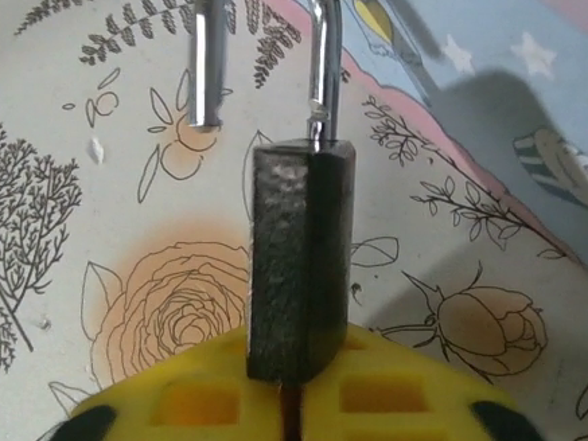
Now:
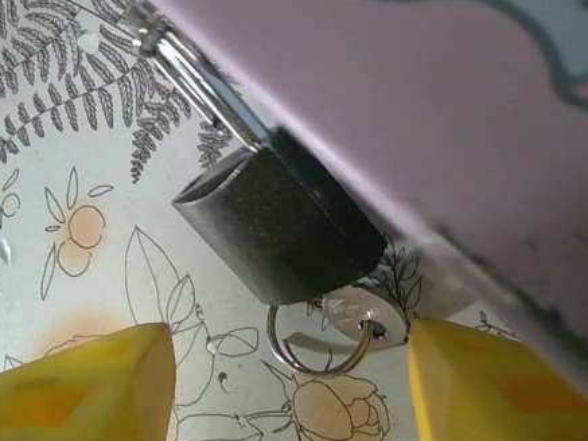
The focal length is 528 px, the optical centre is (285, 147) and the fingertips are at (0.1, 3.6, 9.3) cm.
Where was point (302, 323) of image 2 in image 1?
[447, 235]
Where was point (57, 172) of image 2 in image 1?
[166, 74]
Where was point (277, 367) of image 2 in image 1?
[420, 278]
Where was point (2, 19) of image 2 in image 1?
out of view
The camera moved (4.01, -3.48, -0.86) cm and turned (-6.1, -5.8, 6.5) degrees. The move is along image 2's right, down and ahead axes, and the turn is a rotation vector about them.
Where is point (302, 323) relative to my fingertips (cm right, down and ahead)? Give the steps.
In image 1: (447, 235)
Lens distortion: small
Corrected for the turn = (447, 235) rotated by (6.1, 5.8, -6.5) degrees = (512, 158)
Shift in x = 512 − 302 = 210 px
Pixels from centre = 512 − 285 = 227 px
Depth = (focal length × move right − pixels from centre × move ahead) / shift = (528 × 4.01 − 227 × (-0.86)) / 210 = (2117.28 − (-195.22)) / 210 = 2312.5 / 210 = 11.0 cm
Right of the camera = (x − centre x) × depth / focal length = (302 − 285) × 11.0 / 528 = 0.4 cm
Down from the camera = (y − centre y) × depth / focal length = (323 − 147) × 11.0 / 528 = 3.7 cm
Offset = (right, down, depth) − fingertips = (0.4, 3.7, 11.0) − (0.1, 3.6, 9.3) = (0.3, 0.1, 1.7) cm
Between the fingers? maybe
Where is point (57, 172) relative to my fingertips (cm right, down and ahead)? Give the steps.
In image 1: (166, 74)
Lens distortion: small
Corrected for the turn = (166, 74) rotated by (6.1, 5.8, -6.5) degrees = (209, 29)
Shift in x = 209 − 57 = 152 px
Pixels from centre = 209 − 285 = -76 px
Depth = (focal length × move right − pixels from centre × move ahead) / shift = (528 × 4.01 − (-76) × (-0.86)) / 152 = (2117.28 − 65.36) / 152 = 2051.92 / 152 = 13.5 cm
Right of the camera = (x − centre x) × depth / focal length = (57 − 285) × 13.5 / 528 = -5.8 cm
Down from the camera = (y − centre y) × depth / focal length = (172 − 147) × 13.5 / 528 = 0.6 cm
Offset = (right, down, depth) − fingertips = (-5.8, 0.6, 13.5) − (0.1, 3.6, 9.3) = (-5.9, -3.0, 4.2) cm
Between the fingers? no
